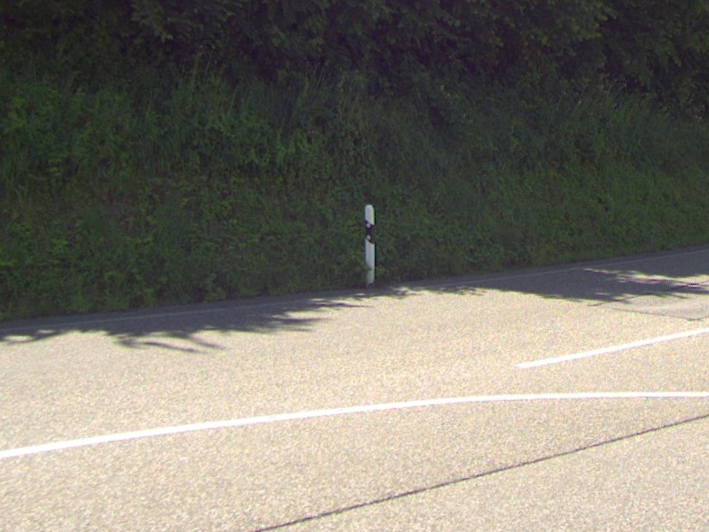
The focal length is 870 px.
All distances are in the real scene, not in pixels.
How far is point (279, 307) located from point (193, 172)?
3.56m

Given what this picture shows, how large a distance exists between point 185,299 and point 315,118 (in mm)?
4688

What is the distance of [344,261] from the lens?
12.1 meters

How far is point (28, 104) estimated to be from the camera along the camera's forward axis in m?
11.3

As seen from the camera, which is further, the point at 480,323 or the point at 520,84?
the point at 520,84

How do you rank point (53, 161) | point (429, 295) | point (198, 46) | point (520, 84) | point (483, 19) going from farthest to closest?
point (520, 84) → point (483, 19) → point (198, 46) → point (53, 161) → point (429, 295)

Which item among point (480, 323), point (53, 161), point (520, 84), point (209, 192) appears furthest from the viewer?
point (520, 84)

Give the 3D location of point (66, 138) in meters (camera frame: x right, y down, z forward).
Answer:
(-3.72, -1.60, 11.35)

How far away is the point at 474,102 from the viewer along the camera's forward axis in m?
17.0

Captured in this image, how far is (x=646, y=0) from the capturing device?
21.6 metres

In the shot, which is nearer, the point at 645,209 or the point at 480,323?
the point at 480,323

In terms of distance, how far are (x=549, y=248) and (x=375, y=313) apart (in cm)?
648

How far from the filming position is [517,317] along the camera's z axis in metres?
8.99

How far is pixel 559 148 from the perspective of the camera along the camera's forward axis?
58.7 feet

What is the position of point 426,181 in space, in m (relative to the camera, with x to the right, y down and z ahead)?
(1.22, -1.38, 14.63)

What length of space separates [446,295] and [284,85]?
5.59 m

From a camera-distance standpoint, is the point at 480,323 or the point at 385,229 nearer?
the point at 480,323

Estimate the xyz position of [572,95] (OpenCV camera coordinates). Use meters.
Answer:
(4.99, -3.76, 19.58)

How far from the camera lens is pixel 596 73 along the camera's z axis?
20.7 metres

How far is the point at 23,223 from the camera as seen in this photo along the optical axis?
418 inches

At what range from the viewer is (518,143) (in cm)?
1665

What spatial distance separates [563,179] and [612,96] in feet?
16.4

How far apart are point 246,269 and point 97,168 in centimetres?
239
